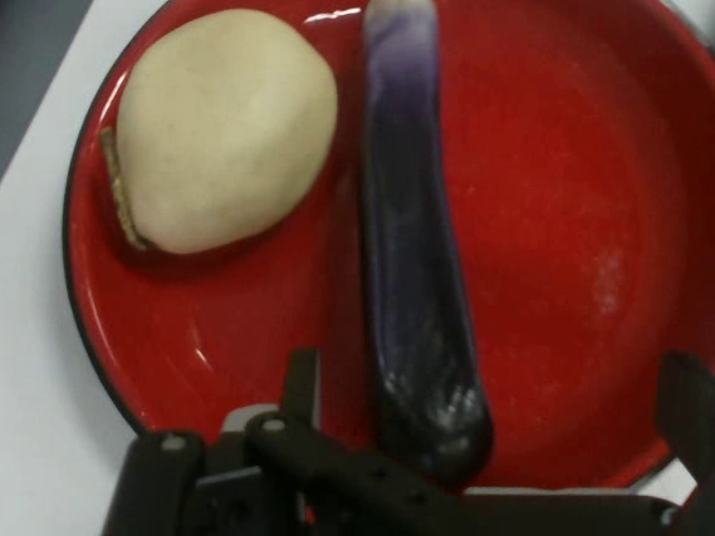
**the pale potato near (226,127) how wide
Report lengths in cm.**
8.4 centimeters

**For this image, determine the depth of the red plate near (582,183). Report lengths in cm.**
29.3 centimeters

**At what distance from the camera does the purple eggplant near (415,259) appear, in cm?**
24.4 centimeters

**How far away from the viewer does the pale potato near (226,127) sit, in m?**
0.247 meters

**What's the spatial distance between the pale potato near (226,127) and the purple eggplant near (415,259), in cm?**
7.4 centimeters

